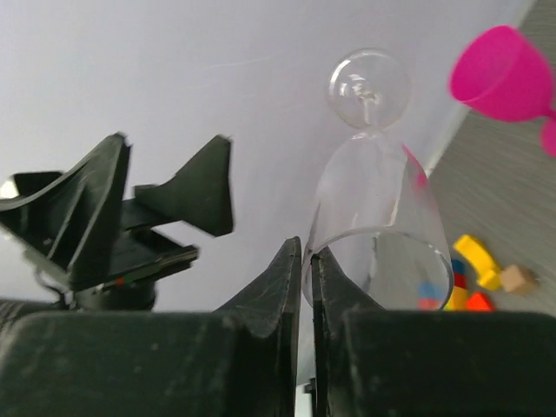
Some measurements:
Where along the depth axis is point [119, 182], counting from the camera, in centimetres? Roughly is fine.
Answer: 20
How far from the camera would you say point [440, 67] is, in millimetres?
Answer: 642
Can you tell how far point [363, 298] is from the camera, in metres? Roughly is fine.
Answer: 0.09
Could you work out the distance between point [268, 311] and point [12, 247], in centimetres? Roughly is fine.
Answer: 69
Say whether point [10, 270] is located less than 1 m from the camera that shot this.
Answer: yes
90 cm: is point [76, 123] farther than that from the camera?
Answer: no
